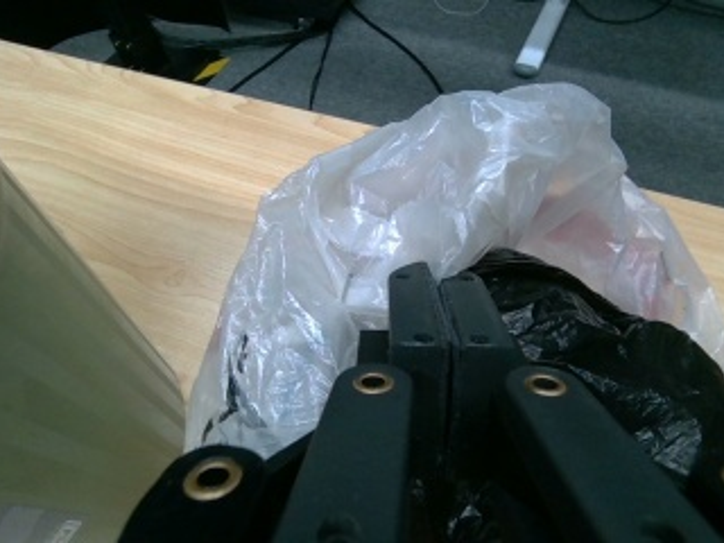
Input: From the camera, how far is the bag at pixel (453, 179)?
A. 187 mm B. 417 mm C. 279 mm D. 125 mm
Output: D.
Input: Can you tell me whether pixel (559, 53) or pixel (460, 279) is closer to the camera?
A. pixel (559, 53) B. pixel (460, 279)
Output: B.
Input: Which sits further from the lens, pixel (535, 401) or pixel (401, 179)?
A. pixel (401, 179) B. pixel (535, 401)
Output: A.
